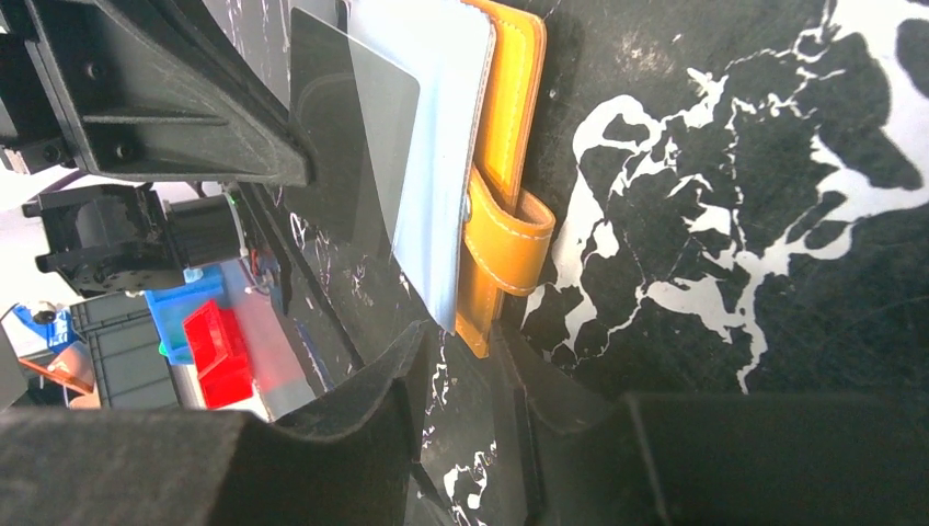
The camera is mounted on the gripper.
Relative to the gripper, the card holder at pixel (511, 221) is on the right.
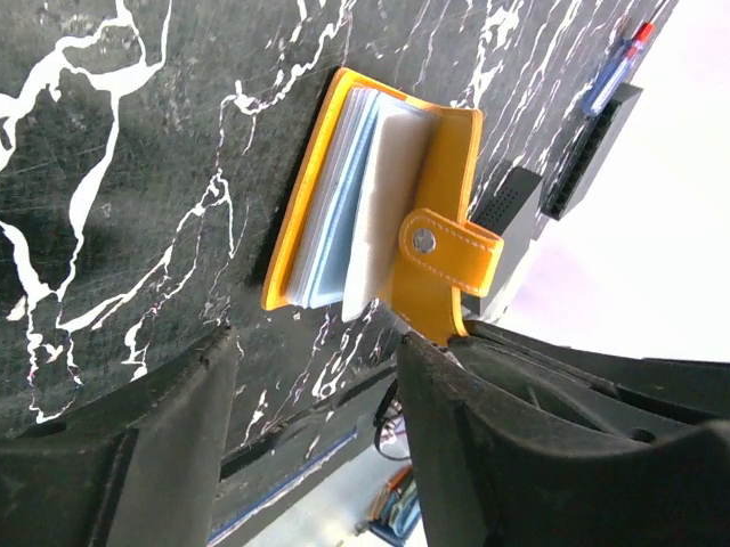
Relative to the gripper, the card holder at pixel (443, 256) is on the right.
